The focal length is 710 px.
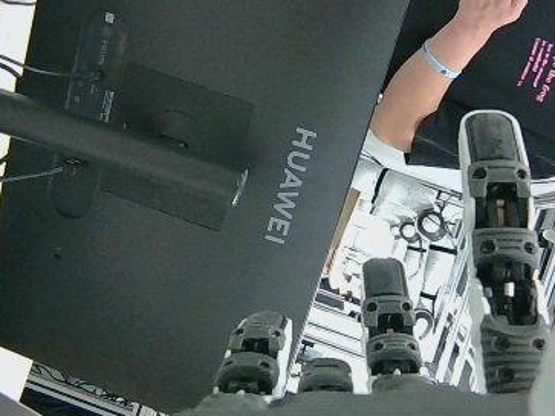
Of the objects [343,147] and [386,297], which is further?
[343,147]

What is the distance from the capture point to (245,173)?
57.1cm

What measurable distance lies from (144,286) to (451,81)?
632 millimetres

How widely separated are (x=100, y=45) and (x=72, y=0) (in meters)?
0.04

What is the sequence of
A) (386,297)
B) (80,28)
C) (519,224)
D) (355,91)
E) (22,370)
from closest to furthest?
(519,224), (386,297), (355,91), (80,28), (22,370)

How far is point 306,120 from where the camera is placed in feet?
2.00

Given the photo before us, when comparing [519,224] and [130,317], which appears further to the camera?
[130,317]

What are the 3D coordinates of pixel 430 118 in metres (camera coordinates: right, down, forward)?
(0.248, -0.146, 1.136)

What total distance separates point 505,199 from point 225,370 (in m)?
0.09

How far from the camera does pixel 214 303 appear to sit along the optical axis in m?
0.66

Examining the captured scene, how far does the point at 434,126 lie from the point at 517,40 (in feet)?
0.63

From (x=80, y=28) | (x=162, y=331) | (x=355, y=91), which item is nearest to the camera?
(x=355, y=91)

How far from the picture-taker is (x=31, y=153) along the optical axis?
679 mm

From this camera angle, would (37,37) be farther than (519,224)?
Yes

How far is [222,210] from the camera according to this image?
0.64 metres

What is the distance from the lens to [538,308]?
178 mm

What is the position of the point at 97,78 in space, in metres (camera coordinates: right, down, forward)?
(-0.159, -0.115, 0.649)

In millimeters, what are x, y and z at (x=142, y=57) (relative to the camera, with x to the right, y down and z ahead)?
(-117, -131, 634)

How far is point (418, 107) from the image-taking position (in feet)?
3.64

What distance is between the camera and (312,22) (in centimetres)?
59.3

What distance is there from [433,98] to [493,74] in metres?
0.12

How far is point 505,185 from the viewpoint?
189 mm

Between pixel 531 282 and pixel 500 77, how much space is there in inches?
40.14
